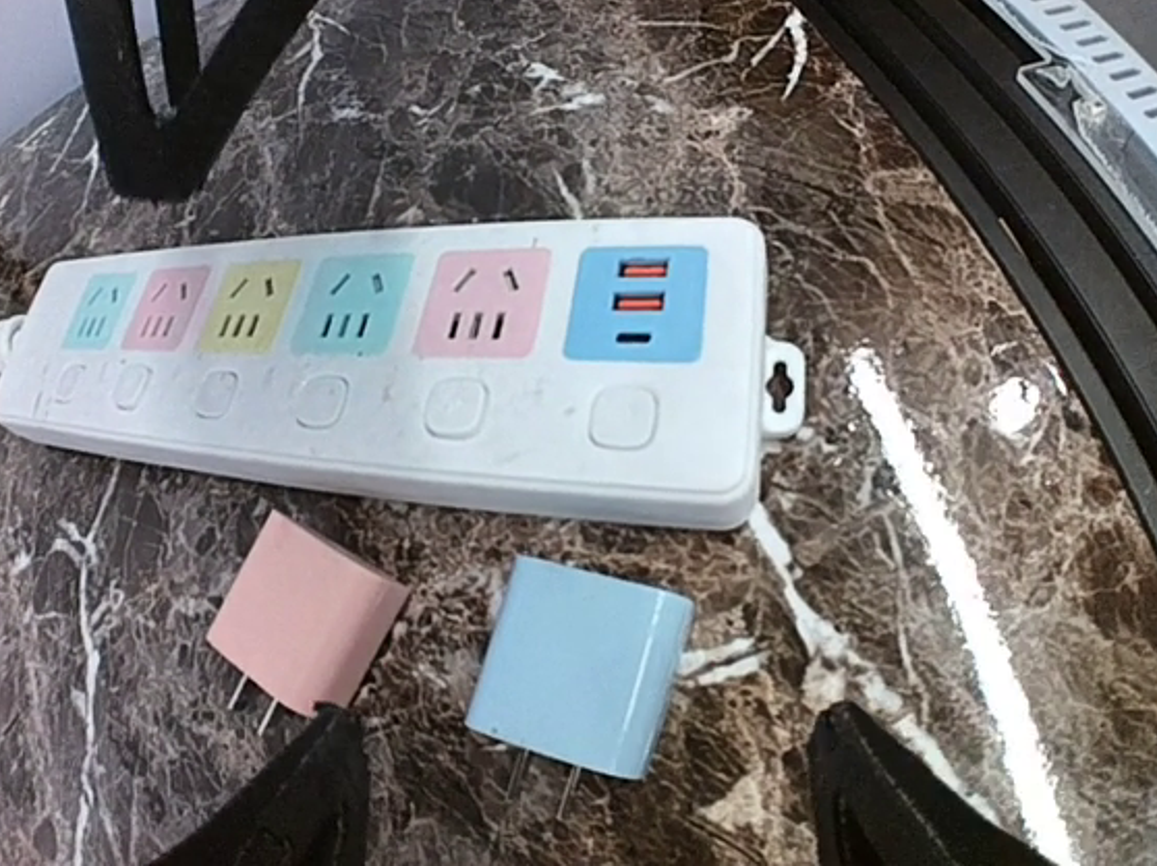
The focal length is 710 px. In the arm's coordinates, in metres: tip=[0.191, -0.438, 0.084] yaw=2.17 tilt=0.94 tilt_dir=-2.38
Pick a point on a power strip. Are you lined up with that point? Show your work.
Power strip: at (560, 367)
Where the gripper would land if lowered straight down: (650, 741)
Offset right in the picture ≈ -0.017 m
Offset up in the picture ≈ 0.087 m
Picture right, in the arm's axes = (cos(yaw), sin(yaw)) = (cos(2.17), sin(2.17)) = (-0.564, 0.826)
Picture up, in the arm's axes = (-sin(yaw), cos(yaw)) = (-0.826, -0.564)
Move = offset right × picture right + offset up × picture up = -0.017 × (-0.564, 0.826) + 0.087 × (-0.826, -0.564) = (-0.062, -0.063) m
Target = tip + move = (0.191, -0.438) + (-0.062, -0.063) = (0.129, -0.501) m
Length of the move = √((-0.062)² + (-0.063)²) = 0.088 m
Lined up (within 0.02 m)? 0.088 ≥ 0.02, so no
